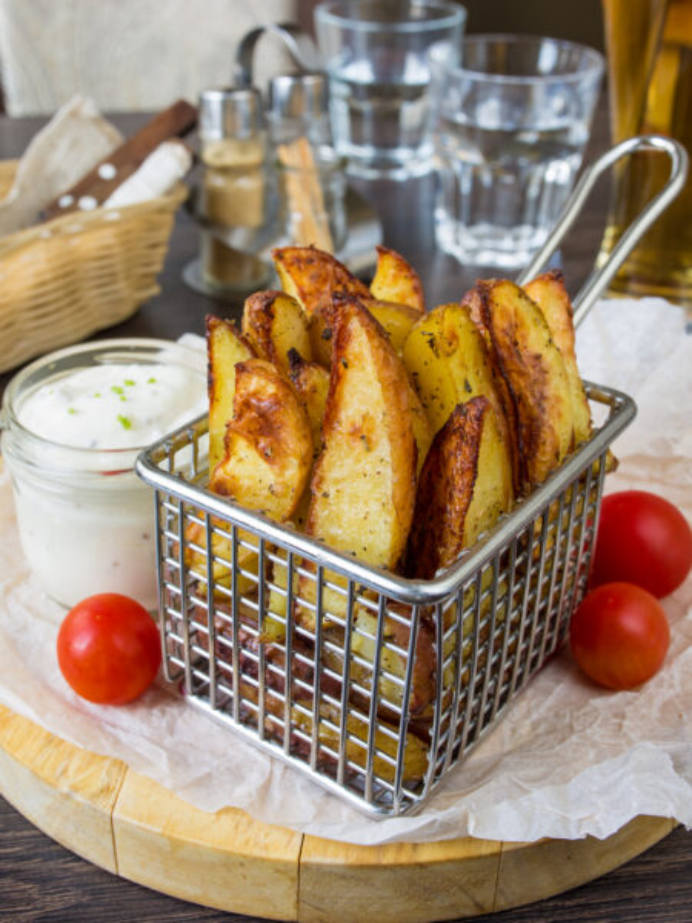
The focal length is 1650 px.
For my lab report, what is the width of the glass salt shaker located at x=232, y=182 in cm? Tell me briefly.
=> The glass salt shaker located at x=232, y=182: about 2.7 centimeters.
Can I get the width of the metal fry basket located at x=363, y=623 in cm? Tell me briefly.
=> Approximately 11.1 centimeters.
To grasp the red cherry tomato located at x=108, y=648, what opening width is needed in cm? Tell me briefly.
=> roughly 2.8 centimeters
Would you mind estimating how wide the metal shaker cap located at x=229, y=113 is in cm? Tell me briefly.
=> Maybe 2.5 centimeters.
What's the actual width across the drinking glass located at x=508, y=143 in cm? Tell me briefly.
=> About 6.3 centimeters.
